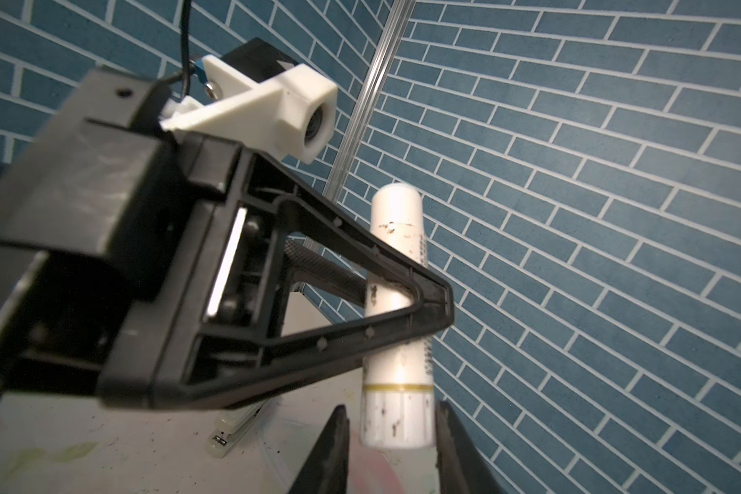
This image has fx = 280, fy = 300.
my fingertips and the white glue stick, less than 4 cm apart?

yes

